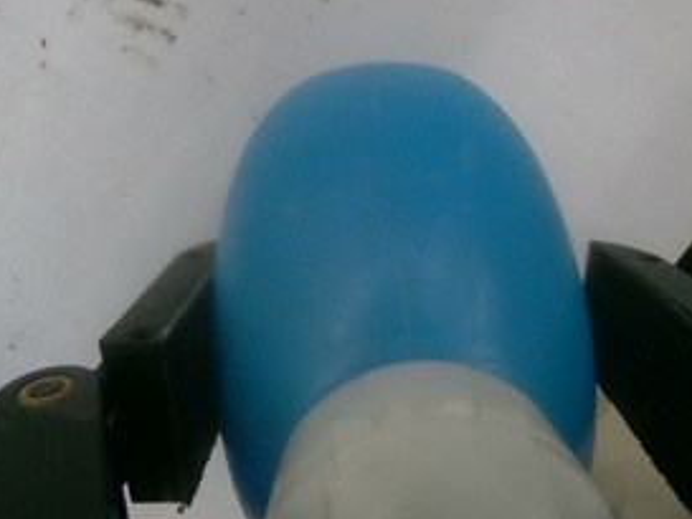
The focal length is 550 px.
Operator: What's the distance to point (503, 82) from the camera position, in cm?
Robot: 21.4
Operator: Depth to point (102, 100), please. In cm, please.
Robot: 21.6
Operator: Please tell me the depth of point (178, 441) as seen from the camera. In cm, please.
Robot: 7.6
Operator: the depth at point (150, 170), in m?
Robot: 0.222
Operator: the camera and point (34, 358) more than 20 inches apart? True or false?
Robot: False
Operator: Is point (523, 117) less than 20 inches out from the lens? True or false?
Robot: True
